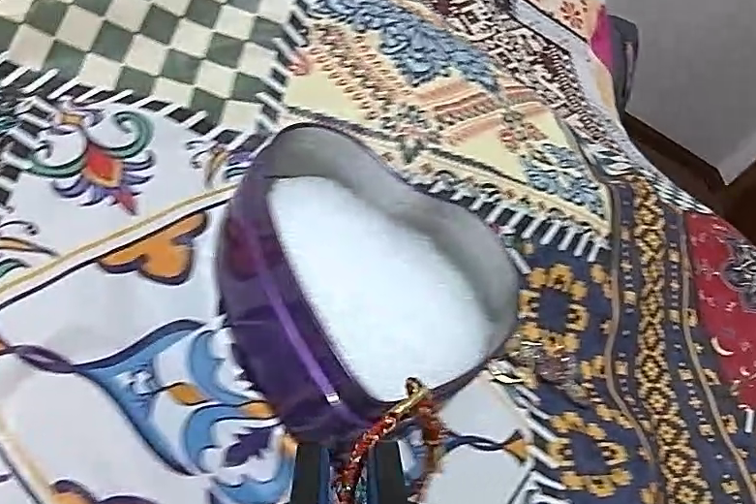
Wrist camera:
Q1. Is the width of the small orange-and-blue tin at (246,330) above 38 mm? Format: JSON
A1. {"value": null}

